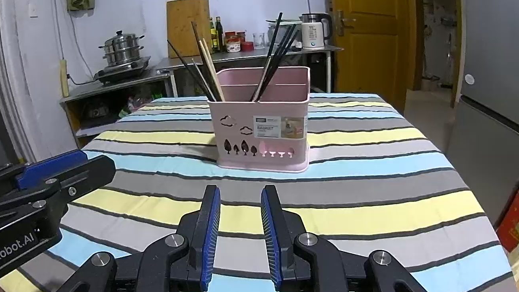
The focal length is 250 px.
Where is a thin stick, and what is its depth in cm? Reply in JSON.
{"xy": [201, 75], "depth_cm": 36.2}
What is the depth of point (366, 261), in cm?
6.6
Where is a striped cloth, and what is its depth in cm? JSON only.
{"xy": [376, 187], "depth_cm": 29.0}
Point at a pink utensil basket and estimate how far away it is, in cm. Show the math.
Pixel: (263, 135)
Opposite edges: (212, 119), (306, 119)
Span in the image = 306 - 212 = 94 px
Actual span ≈ 13.7 cm
Distance from the camera = focal length × actual span / span in the image = 250 × 13.7 / 94 = 36.4 cm
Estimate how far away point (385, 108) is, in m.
0.53
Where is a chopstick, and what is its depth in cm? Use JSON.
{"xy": [254, 97], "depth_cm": 35.5}
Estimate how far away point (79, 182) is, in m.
0.11
